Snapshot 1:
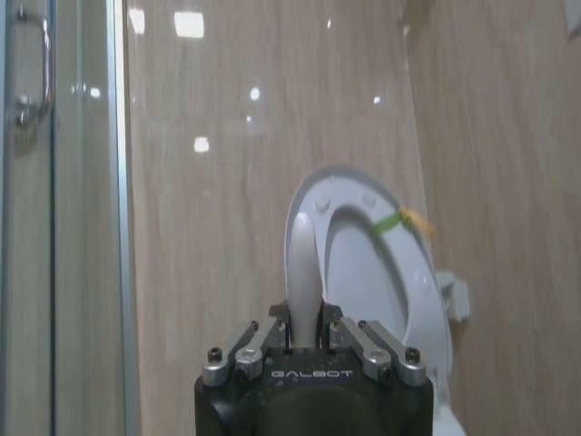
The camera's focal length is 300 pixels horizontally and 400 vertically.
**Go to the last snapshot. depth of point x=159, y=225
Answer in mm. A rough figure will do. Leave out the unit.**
916

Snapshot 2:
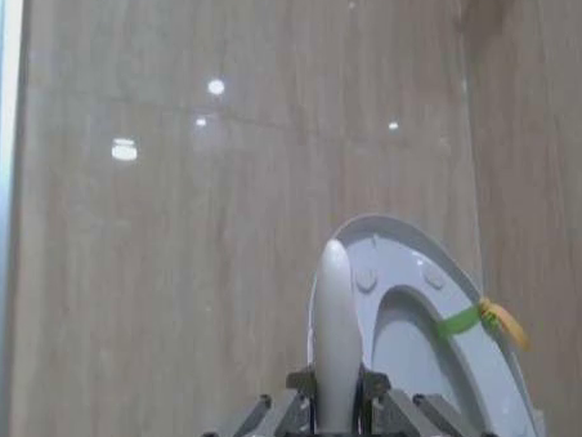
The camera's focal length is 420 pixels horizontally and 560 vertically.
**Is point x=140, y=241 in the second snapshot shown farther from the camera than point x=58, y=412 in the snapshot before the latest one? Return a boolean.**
True

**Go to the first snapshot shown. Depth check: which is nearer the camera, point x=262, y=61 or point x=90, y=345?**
point x=90, y=345

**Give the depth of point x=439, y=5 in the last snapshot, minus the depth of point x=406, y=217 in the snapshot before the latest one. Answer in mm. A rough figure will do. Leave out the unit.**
495

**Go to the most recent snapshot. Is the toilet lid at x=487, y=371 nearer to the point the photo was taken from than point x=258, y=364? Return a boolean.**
True

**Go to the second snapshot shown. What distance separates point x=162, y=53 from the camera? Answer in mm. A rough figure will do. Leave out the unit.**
898

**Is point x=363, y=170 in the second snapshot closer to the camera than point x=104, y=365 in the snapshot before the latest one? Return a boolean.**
False

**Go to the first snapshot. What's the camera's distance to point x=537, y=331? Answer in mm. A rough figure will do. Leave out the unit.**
813

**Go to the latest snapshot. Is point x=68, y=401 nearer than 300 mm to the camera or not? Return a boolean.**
False

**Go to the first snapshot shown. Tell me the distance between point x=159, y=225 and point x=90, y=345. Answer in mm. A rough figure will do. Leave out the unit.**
369

